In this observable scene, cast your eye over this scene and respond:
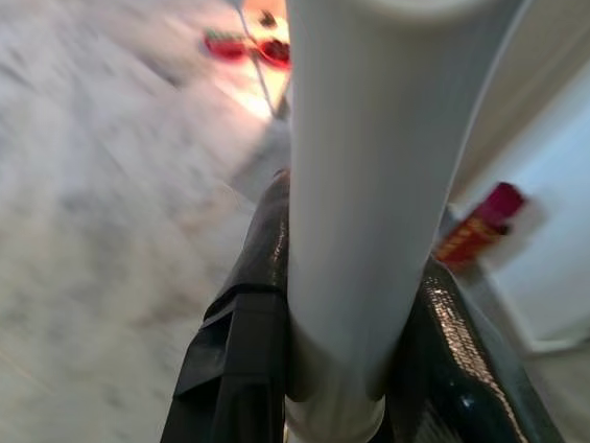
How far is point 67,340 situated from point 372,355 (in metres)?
0.857

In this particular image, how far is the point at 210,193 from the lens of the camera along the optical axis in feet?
3.347

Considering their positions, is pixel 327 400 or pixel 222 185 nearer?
pixel 327 400

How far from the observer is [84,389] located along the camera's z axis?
763 mm

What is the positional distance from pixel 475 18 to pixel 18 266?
3.060ft

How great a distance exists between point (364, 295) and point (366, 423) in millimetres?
33

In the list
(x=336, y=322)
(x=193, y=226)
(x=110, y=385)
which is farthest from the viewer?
(x=193, y=226)

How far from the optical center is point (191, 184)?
3.343 feet

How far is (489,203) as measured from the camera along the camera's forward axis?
945 millimetres

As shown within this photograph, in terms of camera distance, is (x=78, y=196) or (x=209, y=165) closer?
(x=78, y=196)

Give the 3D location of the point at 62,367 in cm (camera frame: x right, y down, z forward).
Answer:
(-42.4, 26.5, 76.6)

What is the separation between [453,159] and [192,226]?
914mm

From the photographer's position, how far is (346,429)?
0.080m

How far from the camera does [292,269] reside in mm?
64

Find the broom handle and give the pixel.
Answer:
(361, 185)

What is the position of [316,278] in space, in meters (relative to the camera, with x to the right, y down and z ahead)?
(0.003, 0.008, 0.061)

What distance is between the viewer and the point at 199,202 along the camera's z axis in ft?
3.259

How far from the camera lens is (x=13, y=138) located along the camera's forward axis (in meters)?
0.923
